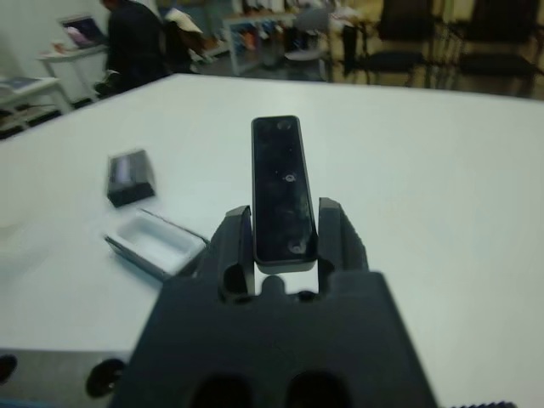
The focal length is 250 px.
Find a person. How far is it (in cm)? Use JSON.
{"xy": [131, 38], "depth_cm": 181.8}
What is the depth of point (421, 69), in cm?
210.4
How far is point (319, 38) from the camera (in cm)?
273.6
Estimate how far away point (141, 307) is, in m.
0.21
